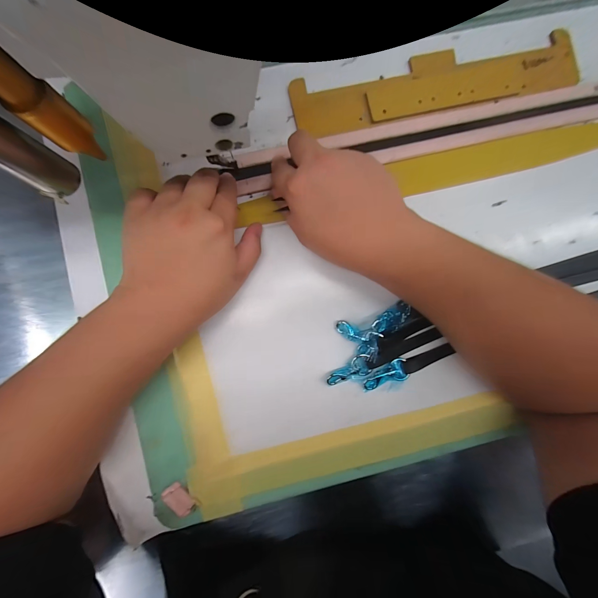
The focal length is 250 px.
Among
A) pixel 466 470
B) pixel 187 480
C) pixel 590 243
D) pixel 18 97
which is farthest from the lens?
pixel 466 470

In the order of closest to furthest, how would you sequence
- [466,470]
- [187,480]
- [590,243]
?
[187,480] < [590,243] < [466,470]

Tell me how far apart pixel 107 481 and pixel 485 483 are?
0.442 meters

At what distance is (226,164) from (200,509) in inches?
13.45

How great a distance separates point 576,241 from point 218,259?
0.385 metres

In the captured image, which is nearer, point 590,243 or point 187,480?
point 187,480

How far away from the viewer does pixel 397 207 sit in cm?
20.7

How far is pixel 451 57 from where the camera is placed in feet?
0.909

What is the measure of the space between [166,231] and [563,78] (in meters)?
0.455

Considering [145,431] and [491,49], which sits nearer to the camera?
[145,431]

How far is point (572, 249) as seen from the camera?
0.924ft

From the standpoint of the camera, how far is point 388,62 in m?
0.276

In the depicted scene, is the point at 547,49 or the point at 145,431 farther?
the point at 547,49

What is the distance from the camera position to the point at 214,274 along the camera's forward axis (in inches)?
8.13

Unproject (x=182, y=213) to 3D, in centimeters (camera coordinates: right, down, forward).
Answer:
(-8.9, -6.5, 19.4)

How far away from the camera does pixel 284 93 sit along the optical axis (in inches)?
10.67

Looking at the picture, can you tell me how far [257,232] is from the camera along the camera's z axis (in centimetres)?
25.5

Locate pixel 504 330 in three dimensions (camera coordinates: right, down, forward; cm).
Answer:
(16.1, 2.5, 19.8)

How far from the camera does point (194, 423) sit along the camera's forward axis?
25.9 cm

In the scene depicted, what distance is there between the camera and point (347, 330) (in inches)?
10.20

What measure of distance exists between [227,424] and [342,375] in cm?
13.0

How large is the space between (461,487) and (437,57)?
53.7 centimetres

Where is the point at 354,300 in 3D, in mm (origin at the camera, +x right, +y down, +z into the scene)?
(59, 2, 270)
